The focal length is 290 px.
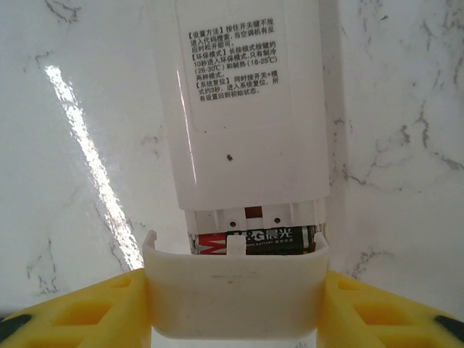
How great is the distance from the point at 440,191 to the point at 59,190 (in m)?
0.152

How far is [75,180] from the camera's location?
11.8 centimetres

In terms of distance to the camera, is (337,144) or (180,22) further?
(337,144)

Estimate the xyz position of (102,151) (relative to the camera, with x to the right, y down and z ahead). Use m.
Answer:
(-0.052, -0.010, 0.114)

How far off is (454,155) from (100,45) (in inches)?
5.38

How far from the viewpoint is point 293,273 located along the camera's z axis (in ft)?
0.253

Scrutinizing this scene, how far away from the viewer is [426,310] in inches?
2.57

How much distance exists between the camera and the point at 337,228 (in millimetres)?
113

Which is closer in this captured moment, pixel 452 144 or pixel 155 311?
pixel 155 311

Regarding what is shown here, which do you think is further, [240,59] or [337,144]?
[337,144]

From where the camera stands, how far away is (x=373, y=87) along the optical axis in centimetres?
10.1

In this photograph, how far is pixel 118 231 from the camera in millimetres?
121

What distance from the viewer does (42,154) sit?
117 millimetres

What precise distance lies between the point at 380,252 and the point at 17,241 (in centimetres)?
15.6

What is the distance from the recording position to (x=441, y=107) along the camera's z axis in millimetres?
101

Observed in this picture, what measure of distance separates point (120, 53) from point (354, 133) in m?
0.092

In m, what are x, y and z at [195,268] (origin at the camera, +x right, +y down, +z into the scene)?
(-0.010, 0.025, 0.078)

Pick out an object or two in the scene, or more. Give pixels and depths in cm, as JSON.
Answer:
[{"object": "white curved battery cover", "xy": [236, 290], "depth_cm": 7.8}, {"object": "white remote control", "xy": [246, 101], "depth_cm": 8.8}]
